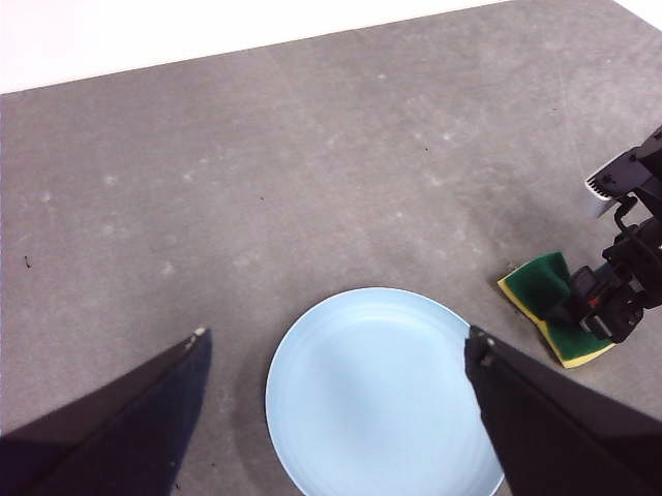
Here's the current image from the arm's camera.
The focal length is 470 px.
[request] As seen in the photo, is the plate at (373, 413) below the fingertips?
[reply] Yes.
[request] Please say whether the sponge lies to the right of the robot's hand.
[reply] Yes.
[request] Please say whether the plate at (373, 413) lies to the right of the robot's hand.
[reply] Yes.
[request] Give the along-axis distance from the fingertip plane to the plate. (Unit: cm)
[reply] About 20.4 centimetres.
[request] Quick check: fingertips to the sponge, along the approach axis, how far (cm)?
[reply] About 29.5 centimetres.
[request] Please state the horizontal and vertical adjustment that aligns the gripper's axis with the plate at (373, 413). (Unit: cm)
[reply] Right by 2.9 centimetres, then down by 19.4 centimetres.
